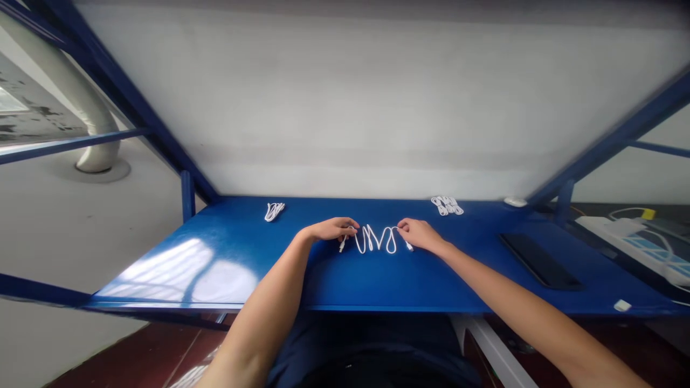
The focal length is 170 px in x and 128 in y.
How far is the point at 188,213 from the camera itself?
0.56 m

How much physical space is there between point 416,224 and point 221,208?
2.032ft

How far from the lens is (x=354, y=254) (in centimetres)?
40.9

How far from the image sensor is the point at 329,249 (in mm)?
418

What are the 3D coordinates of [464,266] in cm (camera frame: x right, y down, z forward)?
(21.9, 18.4, 33.4)

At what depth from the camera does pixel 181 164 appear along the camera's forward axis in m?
0.51

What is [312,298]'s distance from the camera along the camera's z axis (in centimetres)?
34.0

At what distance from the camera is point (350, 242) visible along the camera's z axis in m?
0.43

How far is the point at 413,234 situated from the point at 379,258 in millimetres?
110

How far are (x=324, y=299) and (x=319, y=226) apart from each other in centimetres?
18.3

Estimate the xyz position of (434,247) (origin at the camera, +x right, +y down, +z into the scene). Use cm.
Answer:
(18.3, 15.4, 37.6)

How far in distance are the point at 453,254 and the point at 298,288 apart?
0.32m

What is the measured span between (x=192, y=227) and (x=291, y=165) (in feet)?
1.21

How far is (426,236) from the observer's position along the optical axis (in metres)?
0.40

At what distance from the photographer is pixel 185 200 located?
554mm

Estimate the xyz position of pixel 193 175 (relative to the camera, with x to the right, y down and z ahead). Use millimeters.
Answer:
(-492, -76, 541)

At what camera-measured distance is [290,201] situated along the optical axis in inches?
24.00

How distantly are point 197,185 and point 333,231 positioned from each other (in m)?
0.52
